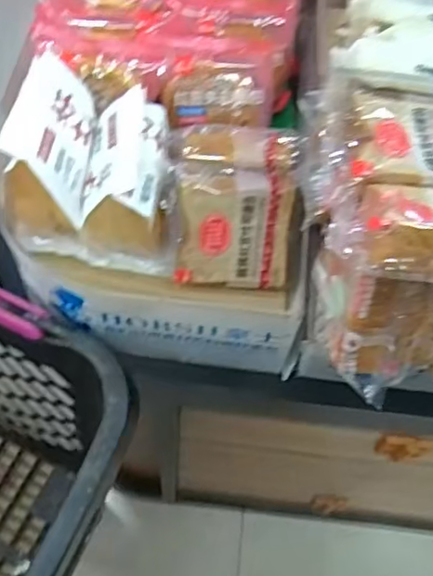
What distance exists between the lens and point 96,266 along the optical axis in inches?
23.22

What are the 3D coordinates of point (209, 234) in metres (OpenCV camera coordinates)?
(-0.006, -0.049, 0.563)

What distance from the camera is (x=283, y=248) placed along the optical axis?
22.35 inches

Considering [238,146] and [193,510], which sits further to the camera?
[193,510]

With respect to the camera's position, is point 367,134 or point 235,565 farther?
point 235,565

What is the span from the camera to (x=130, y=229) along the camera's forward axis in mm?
559

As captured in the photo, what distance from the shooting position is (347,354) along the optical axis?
46.7cm

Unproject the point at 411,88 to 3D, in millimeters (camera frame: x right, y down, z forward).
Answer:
(169, -173, 531)

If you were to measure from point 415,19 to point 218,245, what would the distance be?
28.8 cm

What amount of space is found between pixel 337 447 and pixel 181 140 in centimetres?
66.7

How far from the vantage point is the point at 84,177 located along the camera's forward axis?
21.55 inches

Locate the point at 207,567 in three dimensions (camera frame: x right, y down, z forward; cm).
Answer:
(-1.7, 53.4, 122.9)

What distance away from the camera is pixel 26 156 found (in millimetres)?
483

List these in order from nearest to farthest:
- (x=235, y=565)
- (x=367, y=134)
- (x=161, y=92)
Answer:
(x=367, y=134) < (x=161, y=92) < (x=235, y=565)

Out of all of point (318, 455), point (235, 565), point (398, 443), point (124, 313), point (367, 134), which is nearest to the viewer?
point (367, 134)

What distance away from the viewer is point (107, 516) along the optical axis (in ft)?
4.09

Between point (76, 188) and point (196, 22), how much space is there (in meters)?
0.22

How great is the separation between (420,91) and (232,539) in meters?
0.98

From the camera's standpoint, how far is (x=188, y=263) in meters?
0.58

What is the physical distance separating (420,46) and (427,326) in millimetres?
267

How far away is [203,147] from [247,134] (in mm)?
43

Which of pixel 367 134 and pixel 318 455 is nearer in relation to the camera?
pixel 367 134

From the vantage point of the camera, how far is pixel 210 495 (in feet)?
3.86
